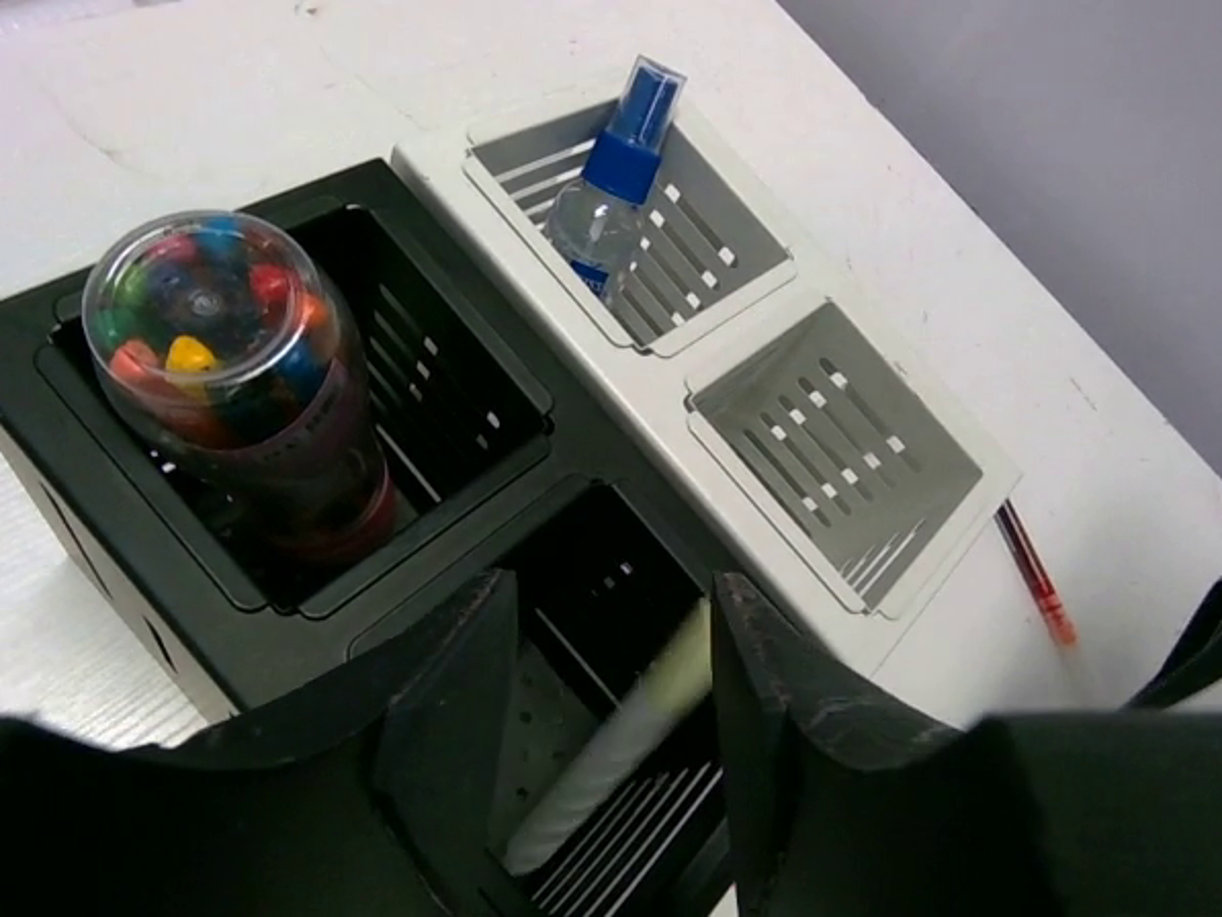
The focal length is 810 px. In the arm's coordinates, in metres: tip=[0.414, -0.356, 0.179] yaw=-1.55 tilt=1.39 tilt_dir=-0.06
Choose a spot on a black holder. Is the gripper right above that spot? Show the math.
Black holder: at (520, 479)
Spot straight below the gripper: (441, 746)
Gap right in the image ~ -0.011 m, after correcting for the viewing angle (in raw pixels, the point is right of the landing spot)
Gap up in the image ~ 0.037 m
Image right, in the arm's axes = (cos(yaw), sin(yaw)) = (cos(-1.55), sin(-1.55)) = (0.021, -1.000)
Image up, in the arm's axes = (-sin(yaw), cos(yaw)) = (1.000, 0.021)
Move = gap right * image right + gap up * image up = -0.011 * (0.021, -1.000) + 0.037 * (1.000, 0.021) = (0.037, 0.012) m
Goal = tip + move = (0.414, -0.356) + (0.037, 0.012) = (0.451, -0.344) m
Distance to move = sqrt(0.037**2 + 0.012**2) = 0.039 m
Lined up (within 0.02 m)? 0.039 >= 0.02, so no
